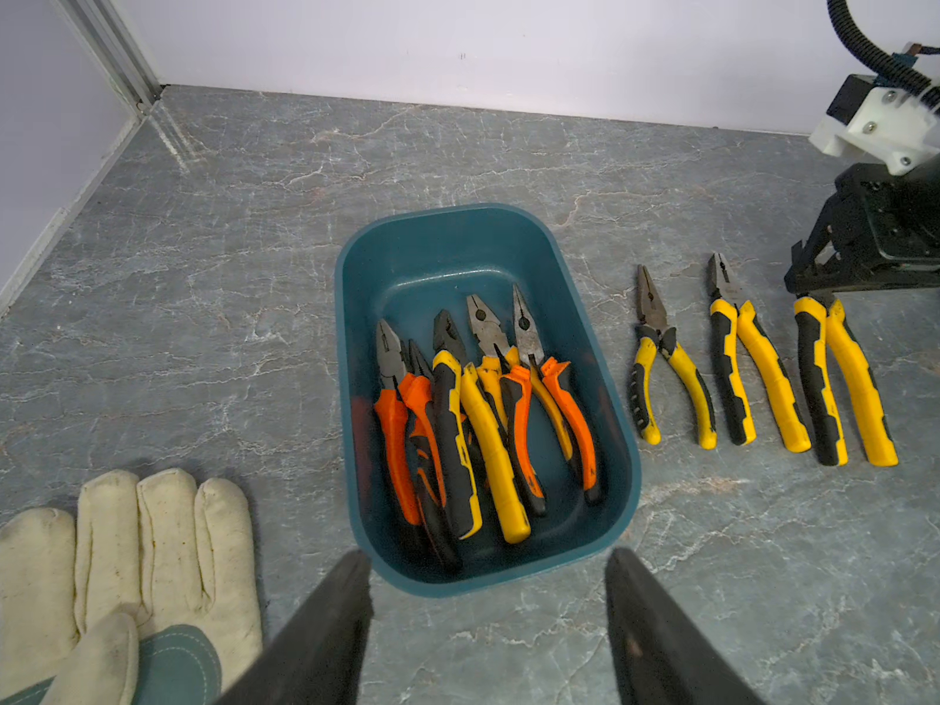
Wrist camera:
Say whether the dark teal storage box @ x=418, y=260 is less than 10 centimetres from the pincer tips.
no
Calculate the gripper-frame translation, excluding approach, that aligns the gripper with the cream work glove. Reply in plain English.
Depth aside, aligning with the cream work glove needs a move of 20.0 centimetres left and 13.4 centimetres down.
Please report the distance between the lens and the cream work glove. Reply in plain English.
Seen from the camera, the cream work glove lies at a depth of 23.7 centimetres.
Q: how far are the fingertips from the yellow-and-black pliers @ x=821, y=316? Reply in plain English.
Distance from the fingertips to the yellow-and-black pliers @ x=821, y=316: 35.4 centimetres.
